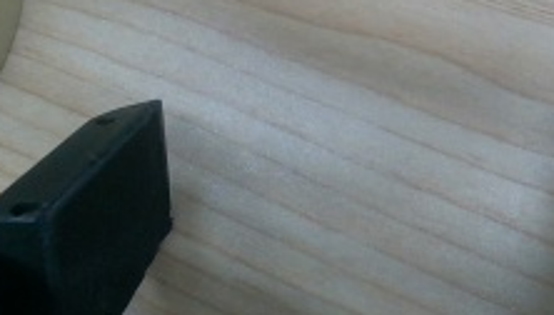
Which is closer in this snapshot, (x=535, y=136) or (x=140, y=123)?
(x=140, y=123)

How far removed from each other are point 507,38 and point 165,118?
0.252ft

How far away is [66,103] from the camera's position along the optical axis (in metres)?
0.120

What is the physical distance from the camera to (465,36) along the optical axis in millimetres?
116

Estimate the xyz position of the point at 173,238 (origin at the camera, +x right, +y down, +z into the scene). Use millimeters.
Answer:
(-19, 15, 106)

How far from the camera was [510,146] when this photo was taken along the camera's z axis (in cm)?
10.6

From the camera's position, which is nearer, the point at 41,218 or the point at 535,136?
the point at 41,218

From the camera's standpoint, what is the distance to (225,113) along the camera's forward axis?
0.377ft

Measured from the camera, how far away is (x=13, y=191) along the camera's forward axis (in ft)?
0.223

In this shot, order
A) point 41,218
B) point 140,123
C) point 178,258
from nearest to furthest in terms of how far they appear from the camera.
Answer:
point 41,218 < point 140,123 < point 178,258

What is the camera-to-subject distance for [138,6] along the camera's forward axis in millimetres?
128

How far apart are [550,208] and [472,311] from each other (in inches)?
0.99

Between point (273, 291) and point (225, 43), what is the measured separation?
0.055 m

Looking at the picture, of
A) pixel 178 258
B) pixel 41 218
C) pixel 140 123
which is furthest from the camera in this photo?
pixel 178 258

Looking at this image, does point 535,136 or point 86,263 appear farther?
point 535,136

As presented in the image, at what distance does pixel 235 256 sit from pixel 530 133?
0.208 ft

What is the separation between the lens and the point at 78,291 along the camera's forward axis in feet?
0.228

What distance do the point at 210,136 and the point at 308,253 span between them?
0.103 feet

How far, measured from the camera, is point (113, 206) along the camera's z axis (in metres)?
0.076

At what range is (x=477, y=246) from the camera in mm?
99

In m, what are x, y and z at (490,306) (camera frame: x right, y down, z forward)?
(0.038, 0.026, 0.095)

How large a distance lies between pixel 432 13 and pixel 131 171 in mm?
77

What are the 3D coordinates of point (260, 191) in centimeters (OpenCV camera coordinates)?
(-0.3, 0.6, 10.8)
